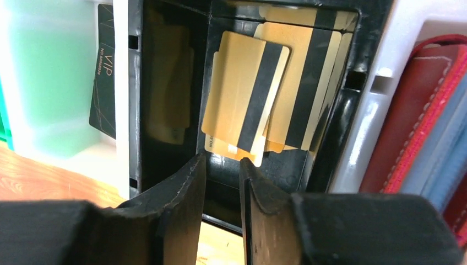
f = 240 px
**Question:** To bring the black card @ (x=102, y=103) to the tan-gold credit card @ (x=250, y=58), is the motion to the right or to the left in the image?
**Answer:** right

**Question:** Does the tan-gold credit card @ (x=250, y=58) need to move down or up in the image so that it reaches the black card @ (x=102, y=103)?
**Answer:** down

